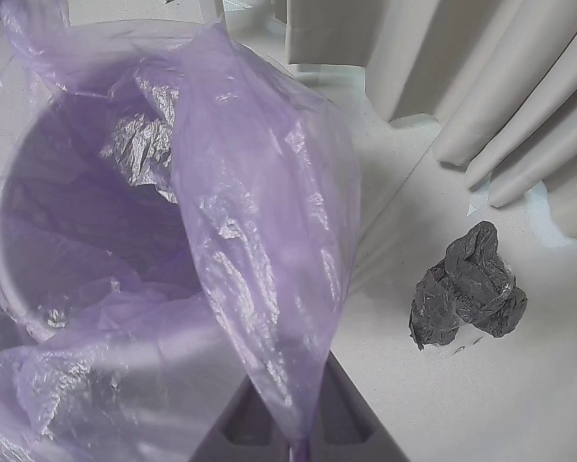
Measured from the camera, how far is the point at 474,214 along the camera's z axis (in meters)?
0.39

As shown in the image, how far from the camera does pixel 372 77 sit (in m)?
0.39

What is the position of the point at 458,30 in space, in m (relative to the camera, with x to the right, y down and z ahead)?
(0.208, -0.238, 0.245)

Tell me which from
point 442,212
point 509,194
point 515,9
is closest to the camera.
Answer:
point 515,9

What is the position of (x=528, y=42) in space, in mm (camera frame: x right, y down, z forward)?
(235, -175, 172)

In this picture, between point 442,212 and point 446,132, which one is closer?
point 446,132

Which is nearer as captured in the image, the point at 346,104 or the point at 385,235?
the point at 385,235

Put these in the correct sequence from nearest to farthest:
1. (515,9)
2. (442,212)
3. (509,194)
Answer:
(515,9)
(509,194)
(442,212)

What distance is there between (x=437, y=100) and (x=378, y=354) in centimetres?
38.5

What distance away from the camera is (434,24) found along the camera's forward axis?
235mm

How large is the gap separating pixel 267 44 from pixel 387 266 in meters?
0.50

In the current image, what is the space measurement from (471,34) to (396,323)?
0.39 meters

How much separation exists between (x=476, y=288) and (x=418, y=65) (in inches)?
10.76

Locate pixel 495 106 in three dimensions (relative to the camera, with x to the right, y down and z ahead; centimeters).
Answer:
(24.3, -13.9, 25.2)

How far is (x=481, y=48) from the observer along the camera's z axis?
260mm

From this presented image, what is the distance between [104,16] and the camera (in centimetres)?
59.2

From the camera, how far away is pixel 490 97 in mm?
251

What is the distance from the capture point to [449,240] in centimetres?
37.7

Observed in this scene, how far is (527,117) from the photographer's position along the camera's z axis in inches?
8.93

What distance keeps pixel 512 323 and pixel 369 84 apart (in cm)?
38.7

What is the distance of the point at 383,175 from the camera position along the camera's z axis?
1.339 ft

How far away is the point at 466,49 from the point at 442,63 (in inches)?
1.58
